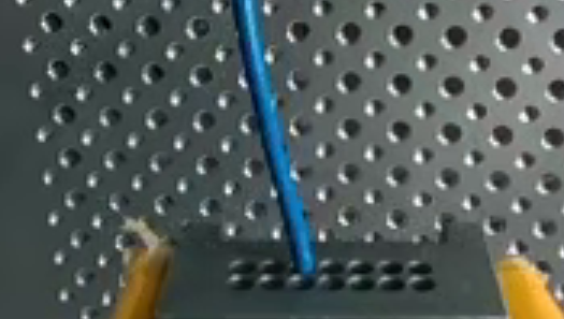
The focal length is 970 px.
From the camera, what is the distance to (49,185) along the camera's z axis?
1.395 feet

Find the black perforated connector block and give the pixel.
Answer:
[330, 291]

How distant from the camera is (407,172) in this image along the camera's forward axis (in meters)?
0.392

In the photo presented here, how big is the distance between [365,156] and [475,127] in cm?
4.6

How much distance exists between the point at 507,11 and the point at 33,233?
0.228 m

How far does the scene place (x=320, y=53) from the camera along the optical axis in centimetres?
37.9

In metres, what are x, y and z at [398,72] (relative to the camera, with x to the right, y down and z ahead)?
(0.045, -0.034, 0.374)

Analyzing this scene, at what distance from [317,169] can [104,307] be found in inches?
4.92

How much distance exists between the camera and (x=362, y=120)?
38.6 cm

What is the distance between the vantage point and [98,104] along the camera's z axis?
1.321 ft

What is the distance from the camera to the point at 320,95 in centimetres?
38.4

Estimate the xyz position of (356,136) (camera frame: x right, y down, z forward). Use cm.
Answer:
(3.0, -0.9, 38.9)

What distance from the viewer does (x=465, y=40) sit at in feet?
1.206

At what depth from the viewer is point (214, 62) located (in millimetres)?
386

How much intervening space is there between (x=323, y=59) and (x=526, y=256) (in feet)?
0.386
